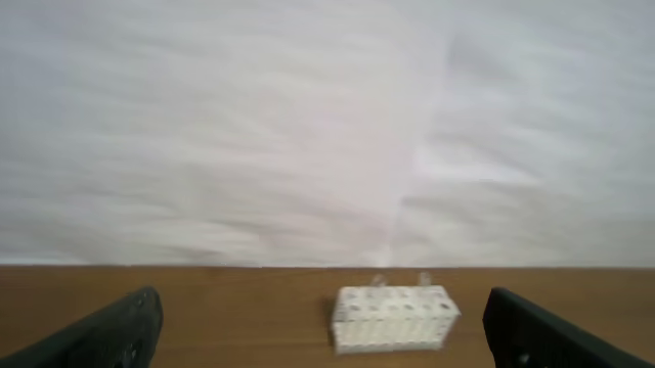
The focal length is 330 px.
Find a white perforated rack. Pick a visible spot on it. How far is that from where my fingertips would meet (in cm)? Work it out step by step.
Where the fingertips would meet: pixel (321, 307), depth ≈ 9.6 cm
White perforated rack: pixel (394, 319), depth ≈ 49.4 cm
Forward = object depth − fingertip depth = 49.4 − 9.6 = 39.8 cm
Right of the fingertips ≈ 11.1 cm
Down from the fingertips ≈ 16.5 cm
Total distance = √(forward² + right² + down²) = √(39.8² + 11.1² + 16.5²) = 44.5 cm
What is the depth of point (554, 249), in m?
0.747
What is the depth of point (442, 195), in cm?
63.5
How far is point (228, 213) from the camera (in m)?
0.584
